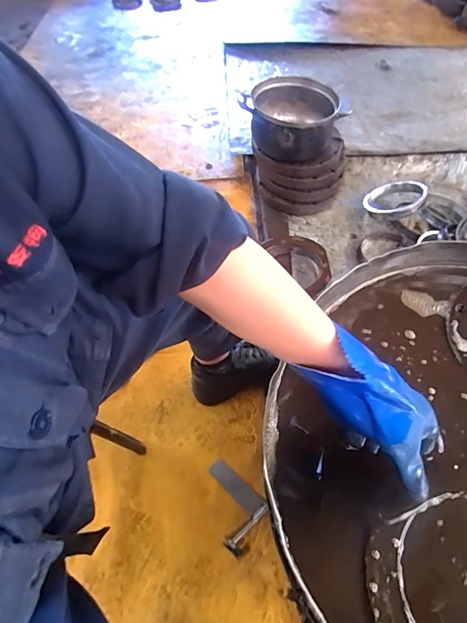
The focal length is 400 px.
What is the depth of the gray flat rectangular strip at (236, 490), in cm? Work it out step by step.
Edges: (214, 462), (258, 508)
True size: about 12.5 cm
Size in pixels = sqrt((258 - 214)^2 + (508 - 462)^2) = 64 px
Distance = focal length * true size / size in pixels = 400 * 12.5 / 64 = 78.1 cm
